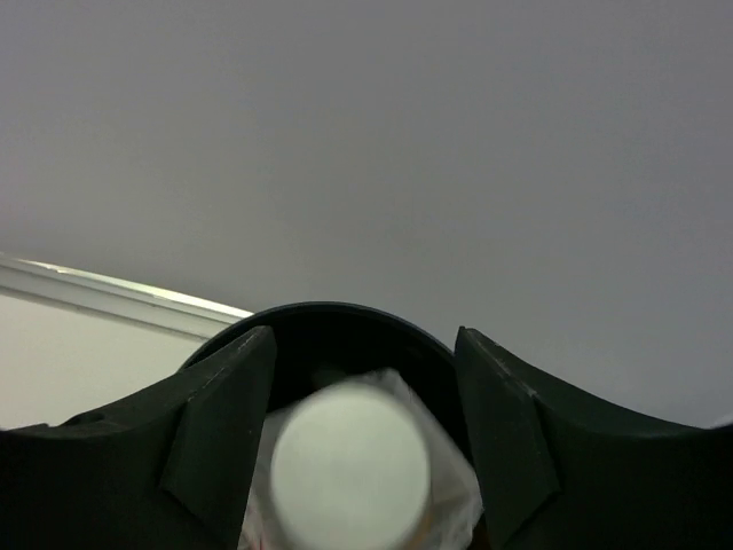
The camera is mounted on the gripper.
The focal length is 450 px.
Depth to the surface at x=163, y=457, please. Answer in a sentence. The scene depth at the surface at x=163, y=457 is 0.072 m.
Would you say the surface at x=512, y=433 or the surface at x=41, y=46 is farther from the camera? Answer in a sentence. Of the pair the surface at x=512, y=433 and the surface at x=41, y=46, the one farther out is the surface at x=41, y=46.
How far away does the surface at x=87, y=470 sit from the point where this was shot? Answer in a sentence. The depth of the surface at x=87, y=470 is 0.053 m.
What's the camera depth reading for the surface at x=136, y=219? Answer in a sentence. The distance from the camera to the surface at x=136, y=219 is 0.491 m.
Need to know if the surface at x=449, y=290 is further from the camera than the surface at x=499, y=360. Yes.
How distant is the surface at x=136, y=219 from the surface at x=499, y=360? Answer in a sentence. The direct distance between the surface at x=499, y=360 and the surface at x=136, y=219 works out to 0.481 m.
